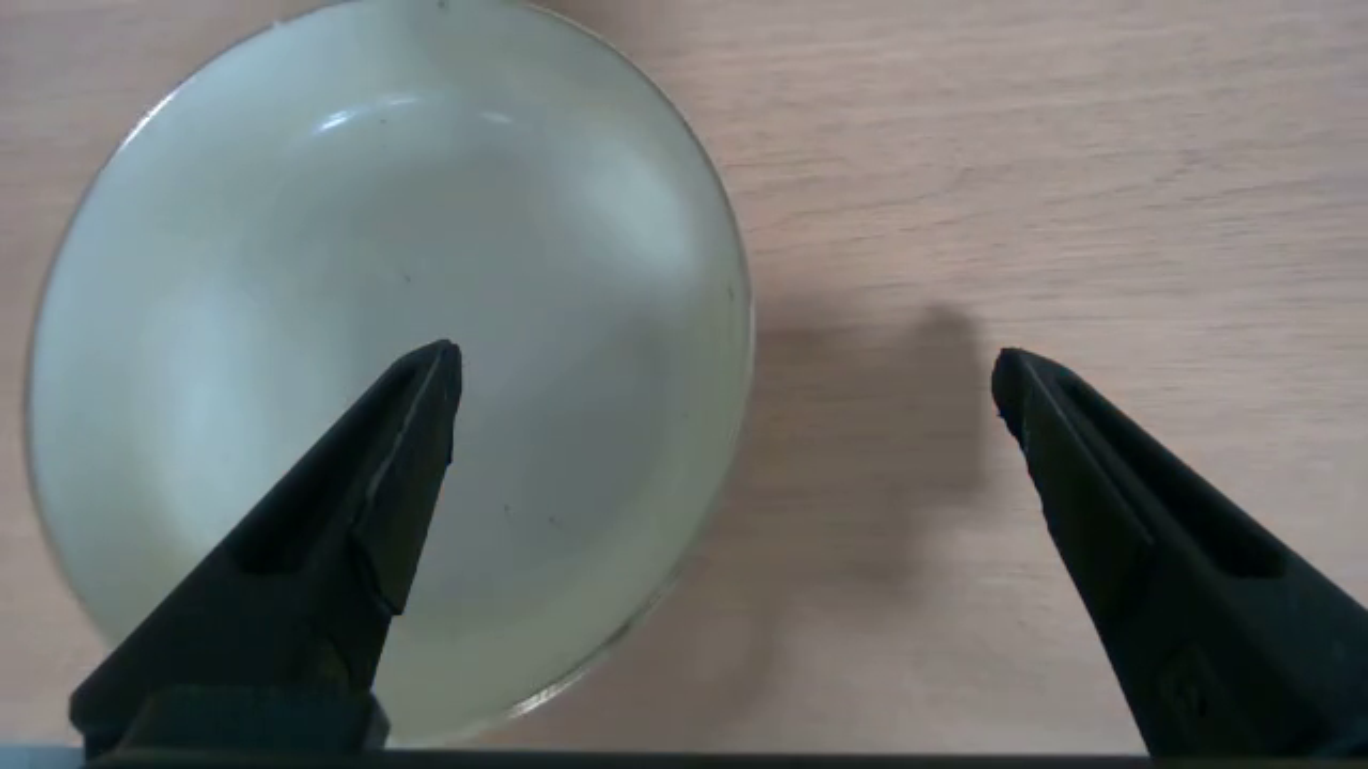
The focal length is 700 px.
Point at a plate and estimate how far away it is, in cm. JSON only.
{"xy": [420, 174], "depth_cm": 16.5}
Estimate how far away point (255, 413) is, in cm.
16.8
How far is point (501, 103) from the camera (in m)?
0.16
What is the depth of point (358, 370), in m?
0.17
